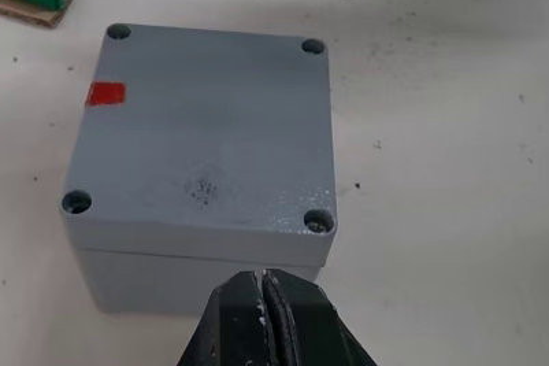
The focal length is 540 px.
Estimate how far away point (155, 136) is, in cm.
14.9
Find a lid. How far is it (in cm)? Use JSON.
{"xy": [208, 150], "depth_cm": 14.7}
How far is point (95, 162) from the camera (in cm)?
14.3
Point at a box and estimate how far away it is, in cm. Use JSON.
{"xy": [180, 278], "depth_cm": 15.6}
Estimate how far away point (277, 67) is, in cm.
16.6
